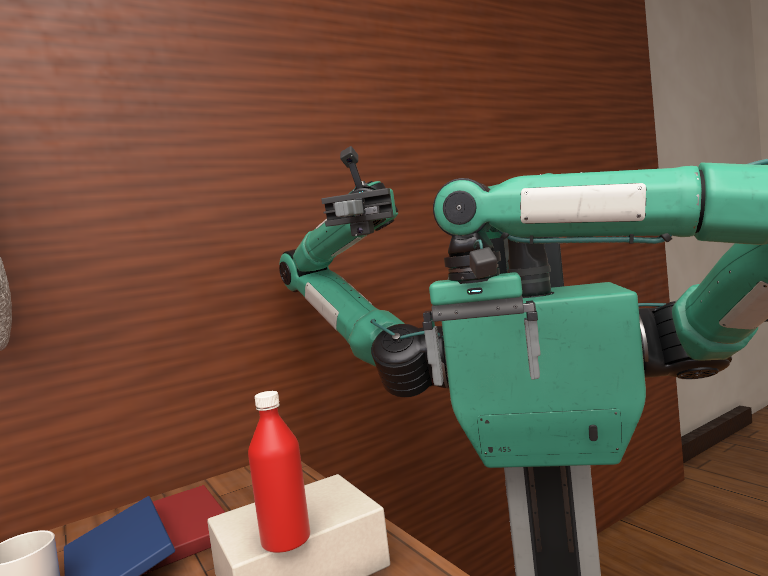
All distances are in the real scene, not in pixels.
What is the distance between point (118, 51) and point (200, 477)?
3.293 feet

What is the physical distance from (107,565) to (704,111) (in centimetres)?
327.1

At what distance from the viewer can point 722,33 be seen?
2.942 m

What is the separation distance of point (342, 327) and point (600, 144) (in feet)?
5.066

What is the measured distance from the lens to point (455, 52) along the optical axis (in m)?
1.698

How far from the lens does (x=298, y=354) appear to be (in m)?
1.398

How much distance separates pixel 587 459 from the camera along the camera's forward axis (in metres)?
0.901

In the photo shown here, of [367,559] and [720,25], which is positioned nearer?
[367,559]

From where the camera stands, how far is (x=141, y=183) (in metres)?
1.195

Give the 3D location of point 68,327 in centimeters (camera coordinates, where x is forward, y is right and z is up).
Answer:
(111.6, -67.5, -8.4)

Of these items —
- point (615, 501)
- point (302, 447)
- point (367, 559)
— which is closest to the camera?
point (367, 559)

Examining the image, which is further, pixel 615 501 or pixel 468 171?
pixel 615 501

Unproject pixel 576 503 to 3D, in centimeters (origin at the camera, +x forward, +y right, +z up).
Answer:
(109.6, 40.4, -45.2)

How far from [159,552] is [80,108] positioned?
91.7 centimetres

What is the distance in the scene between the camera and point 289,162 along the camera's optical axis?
4.554 ft

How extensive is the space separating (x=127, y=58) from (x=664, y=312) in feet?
4.043

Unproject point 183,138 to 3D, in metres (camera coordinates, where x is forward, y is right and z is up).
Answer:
(1.245, -0.478, 0.356)

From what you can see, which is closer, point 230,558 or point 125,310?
point 230,558

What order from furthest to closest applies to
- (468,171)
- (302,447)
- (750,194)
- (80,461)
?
1. (468,171)
2. (302,447)
3. (80,461)
4. (750,194)

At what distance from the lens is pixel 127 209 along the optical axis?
1179 millimetres

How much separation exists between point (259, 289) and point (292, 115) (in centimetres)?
47.3

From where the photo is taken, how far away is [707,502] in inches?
86.76

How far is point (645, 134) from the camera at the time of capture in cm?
227.0
